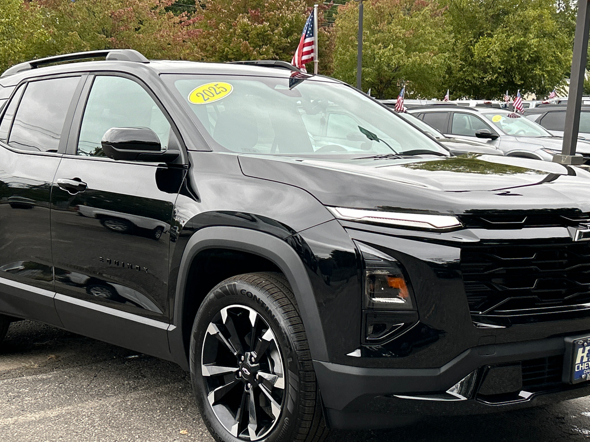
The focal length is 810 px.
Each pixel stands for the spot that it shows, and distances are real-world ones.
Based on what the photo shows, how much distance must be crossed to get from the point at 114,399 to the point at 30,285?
33.1 inches

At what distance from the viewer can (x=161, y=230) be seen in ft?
12.4

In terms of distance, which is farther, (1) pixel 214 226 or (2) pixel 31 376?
(2) pixel 31 376

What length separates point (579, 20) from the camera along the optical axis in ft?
38.3

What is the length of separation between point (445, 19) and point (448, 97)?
12.6m

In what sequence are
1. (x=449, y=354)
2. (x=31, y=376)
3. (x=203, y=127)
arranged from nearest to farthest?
1. (x=449, y=354)
2. (x=203, y=127)
3. (x=31, y=376)

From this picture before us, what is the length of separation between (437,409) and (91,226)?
2029 millimetres

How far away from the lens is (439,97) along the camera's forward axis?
53.0 metres

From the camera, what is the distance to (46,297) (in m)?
4.50

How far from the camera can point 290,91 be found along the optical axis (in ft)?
15.0

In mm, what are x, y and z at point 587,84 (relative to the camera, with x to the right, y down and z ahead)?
(27997, -13119, 77625)

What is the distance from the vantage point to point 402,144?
458cm

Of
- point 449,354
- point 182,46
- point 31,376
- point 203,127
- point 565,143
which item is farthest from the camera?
point 182,46

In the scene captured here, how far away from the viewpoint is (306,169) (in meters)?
3.42

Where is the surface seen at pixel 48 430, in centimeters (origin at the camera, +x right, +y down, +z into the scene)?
(-120, 102, 392)

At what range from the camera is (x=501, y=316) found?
10.2 feet

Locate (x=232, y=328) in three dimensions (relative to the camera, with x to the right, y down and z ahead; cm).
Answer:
(-27, 48, 355)

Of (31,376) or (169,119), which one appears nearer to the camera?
(169,119)

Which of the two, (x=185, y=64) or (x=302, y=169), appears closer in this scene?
(x=302, y=169)

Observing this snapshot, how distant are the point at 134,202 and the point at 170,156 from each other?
307mm

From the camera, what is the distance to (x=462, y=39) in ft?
175

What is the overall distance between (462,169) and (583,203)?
61 centimetres

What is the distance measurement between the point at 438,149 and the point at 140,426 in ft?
7.37
